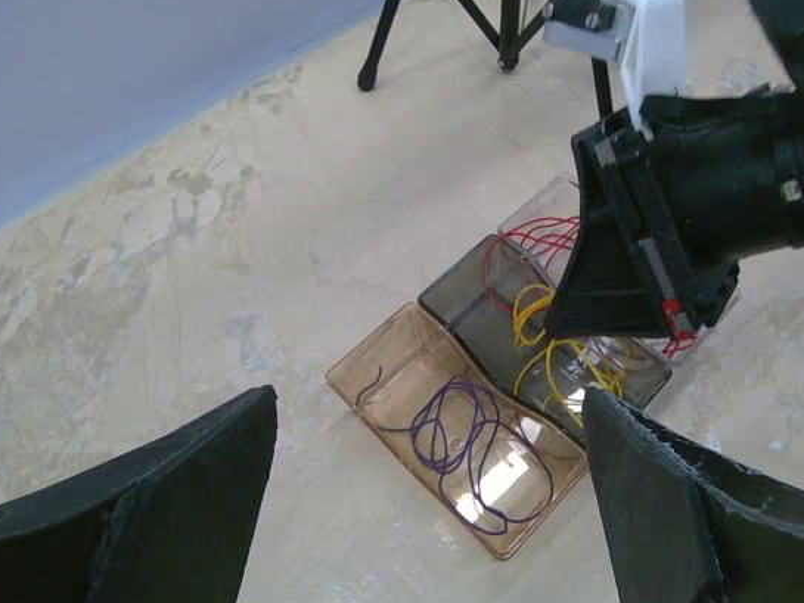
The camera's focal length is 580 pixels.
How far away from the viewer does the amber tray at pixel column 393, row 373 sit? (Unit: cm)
44.1 cm
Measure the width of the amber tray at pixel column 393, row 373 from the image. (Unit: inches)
3.3 in
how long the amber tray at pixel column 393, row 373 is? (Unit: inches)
6.7 in
